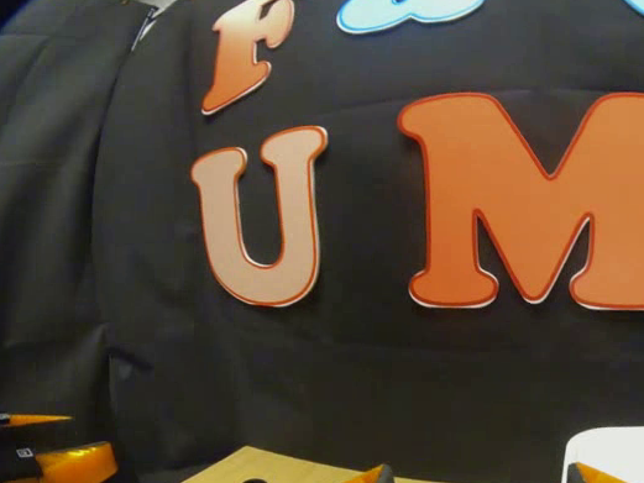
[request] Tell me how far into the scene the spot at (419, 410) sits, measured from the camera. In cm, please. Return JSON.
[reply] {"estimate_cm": 51.5}
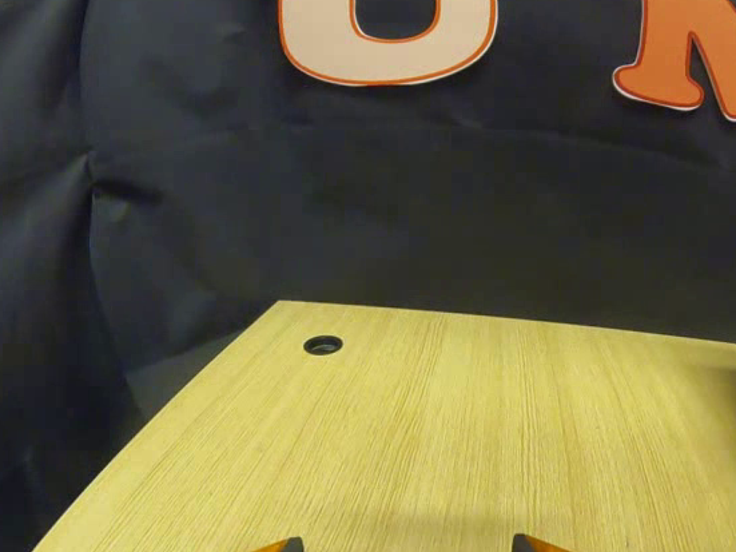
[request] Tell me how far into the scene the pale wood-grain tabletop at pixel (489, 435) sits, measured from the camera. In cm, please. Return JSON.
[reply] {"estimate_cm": 36.5}
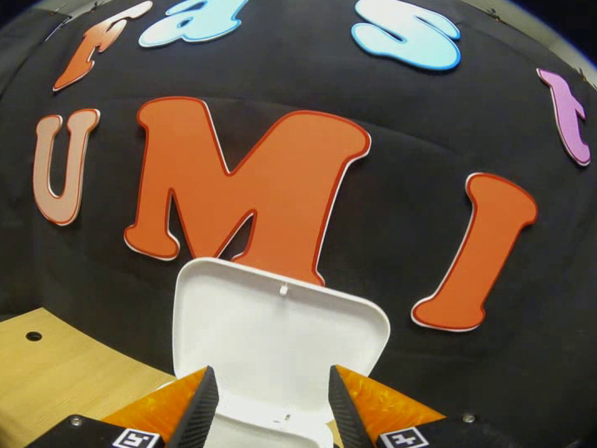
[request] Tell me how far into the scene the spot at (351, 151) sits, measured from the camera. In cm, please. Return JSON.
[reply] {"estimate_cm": 32.3}
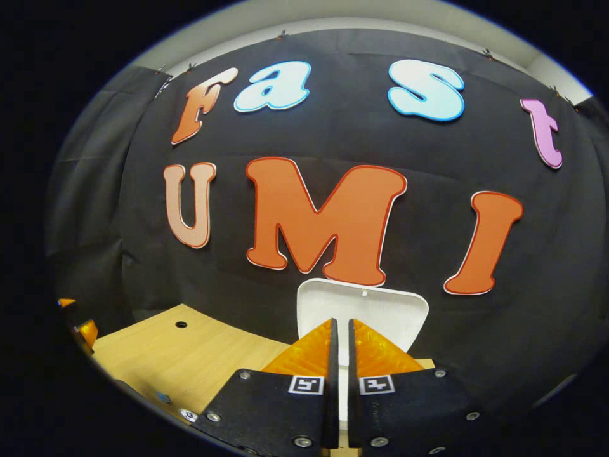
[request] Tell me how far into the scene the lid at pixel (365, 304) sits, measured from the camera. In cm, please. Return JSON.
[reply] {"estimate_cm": 22.9}
